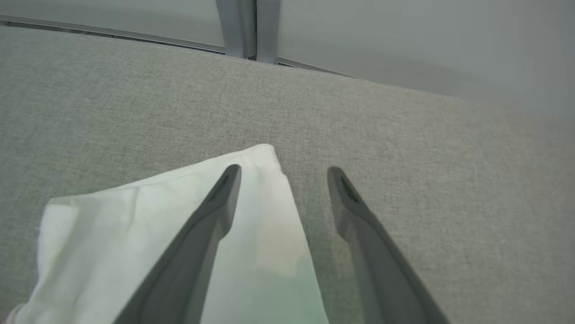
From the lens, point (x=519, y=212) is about 5.6 inches away.
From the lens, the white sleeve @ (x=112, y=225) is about 4.1 inches away.
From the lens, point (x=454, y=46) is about 14.3 inches away.
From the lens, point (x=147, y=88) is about 5.5 inches away.
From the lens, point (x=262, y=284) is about 4.3 inches away.
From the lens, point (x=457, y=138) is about 6.2 inches away.
